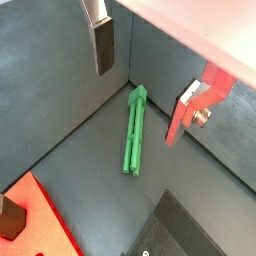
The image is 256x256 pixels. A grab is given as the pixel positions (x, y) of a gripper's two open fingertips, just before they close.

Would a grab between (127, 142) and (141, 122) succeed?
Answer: No

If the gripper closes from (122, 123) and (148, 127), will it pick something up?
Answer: Yes

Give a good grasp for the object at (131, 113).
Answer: [[123, 130], [146, 134]]

